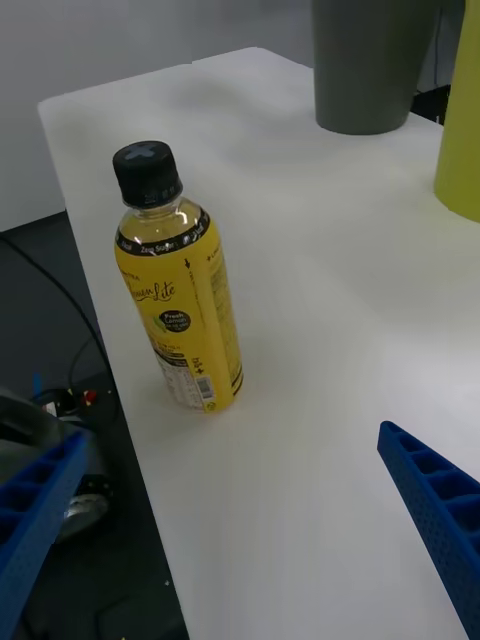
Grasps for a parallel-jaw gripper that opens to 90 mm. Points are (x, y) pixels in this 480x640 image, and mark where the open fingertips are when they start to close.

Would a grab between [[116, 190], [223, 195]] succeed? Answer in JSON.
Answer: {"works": true}

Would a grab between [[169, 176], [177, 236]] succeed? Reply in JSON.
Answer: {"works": true}

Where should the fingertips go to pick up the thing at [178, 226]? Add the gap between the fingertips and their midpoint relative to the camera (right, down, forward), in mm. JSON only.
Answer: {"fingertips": [[107, 221], [208, 205]], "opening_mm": 54, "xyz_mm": [-41, -58, 208]}

